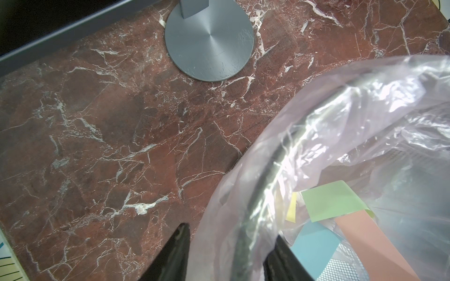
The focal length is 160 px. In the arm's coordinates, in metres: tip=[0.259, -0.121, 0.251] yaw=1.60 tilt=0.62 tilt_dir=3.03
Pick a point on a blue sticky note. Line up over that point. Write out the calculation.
Blue sticky note: at (316, 243)
Spot straight below the gripper: (224, 228)
Gap right in the picture ≈ 0.152 m
Gap up in the picture ≈ -0.075 m
Picture right, in the arm's axes = (cos(yaw), sin(yaw)) = (cos(1.60), sin(1.60)) = (-0.029, 1.000)
Picture up, in the arm's axes = (-sin(yaw), cos(yaw)) = (-1.000, -0.029)
Move = gap right · picture right + gap up · picture up = 0.152 · (-0.029, 1.000) + (-0.075) · (-1.000, -0.029) = (0.071, 0.154) m
Target = tip + move = (0.259, -0.121) + (0.071, 0.154) = (0.330, 0.033) m
Distance to move = √(0.071² + 0.154²) = 0.170 m
Already lined up (within 0.02 m)? 0.170 ≥ 0.02, so no
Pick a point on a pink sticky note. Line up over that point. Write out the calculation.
Pink sticky note: at (386, 266)
Spot straight below the gripper: (224, 228)
Gap right in the picture ≈ 0.173 m
Gap up in the picture ≈ -0.063 m
Picture right, in the arm's axes = (cos(yaw), sin(yaw)) = (cos(1.60), sin(1.60)) = (-0.029, 1.000)
Picture up, in the arm's axes = (-sin(yaw), cos(yaw)) = (-1.000, -0.029)
Move = gap right · picture right + gap up · picture up = 0.173 · (-0.029, 1.000) + (-0.063) · (-1.000, -0.029) = (0.058, 0.175) m
Target = tip + move = (0.259, -0.121) + (0.058, 0.175) = (0.317, 0.054) m
Distance to move = √(0.058² + 0.175²) = 0.184 m
Already lined up (within 0.02 m)? 0.184 ≥ 0.02, so no
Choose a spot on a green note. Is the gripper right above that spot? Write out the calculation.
Green note: at (331, 200)
Spot straight below the gripper: (224, 228)
Gap right in the picture ≈ 0.147 m
Gap up in the picture ≈ -0.007 m (measured in the arm's xy plane; from this camera angle, the point appears above the landing spot)
Picture right, in the arm's axes = (cos(yaw), sin(yaw)) = (cos(1.60), sin(1.60)) = (-0.029, 1.000)
Picture up, in the arm's axes = (-sin(yaw), cos(yaw)) = (-1.000, -0.029)
Move = gap right · picture right + gap up · picture up = 0.147 · (-0.029, 1.000) + (-0.007) · (-1.000, -0.029) = (0.003, 0.147) m
Target = tip + move = (0.259, -0.121) + (0.003, 0.147) = (0.262, 0.026) m
Distance to move = √(0.003² + 0.147²) = 0.147 m
Lined up (within 0.02 m)? 0.147 ≥ 0.02, so no
